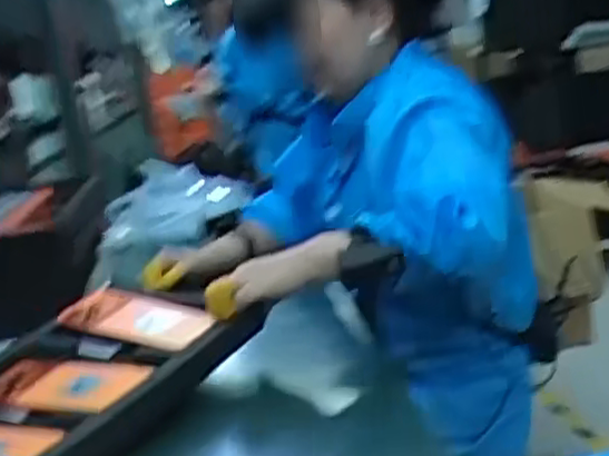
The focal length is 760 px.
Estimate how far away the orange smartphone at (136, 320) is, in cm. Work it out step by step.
Opposite edges: (71, 305), (203, 334)
Actual size parallel to the image plane ≈ 14.5 cm
Size in the image = √((203 − 71)² + (334 − 305)²) = 135 px
Distance from the camera = focal length × actual size ÷ size in the image = 760 × 14.5 ÷ 135 = 81.6 cm
